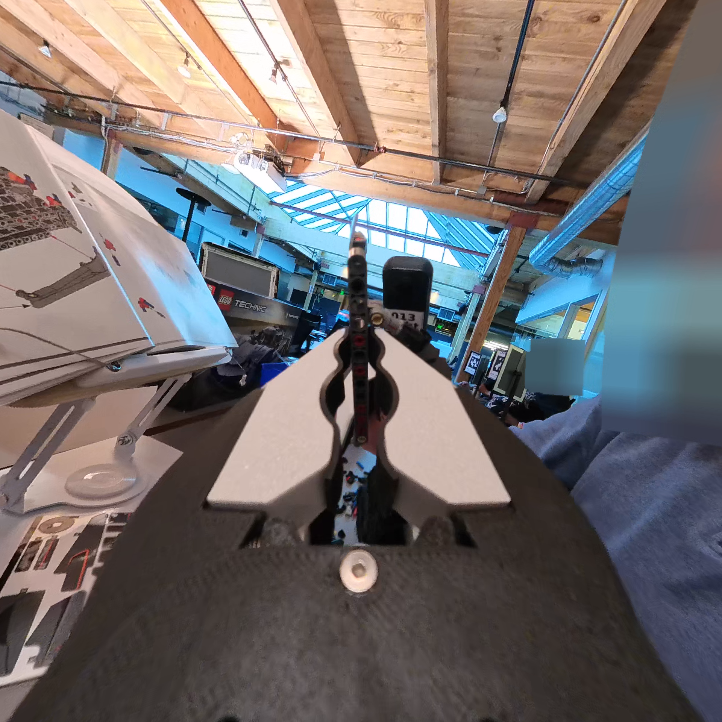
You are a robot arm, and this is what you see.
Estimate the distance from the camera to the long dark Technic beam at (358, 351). 124 millimeters
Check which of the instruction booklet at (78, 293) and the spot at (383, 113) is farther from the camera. the spot at (383, 113)
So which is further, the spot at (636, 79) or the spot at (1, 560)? the spot at (636, 79)
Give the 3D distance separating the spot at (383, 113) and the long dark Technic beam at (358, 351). 4524 millimeters
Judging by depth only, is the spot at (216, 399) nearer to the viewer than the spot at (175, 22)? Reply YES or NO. YES
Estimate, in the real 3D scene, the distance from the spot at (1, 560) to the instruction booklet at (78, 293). 221 millimeters
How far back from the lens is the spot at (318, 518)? 346 millimeters
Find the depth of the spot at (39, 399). 203 millimeters
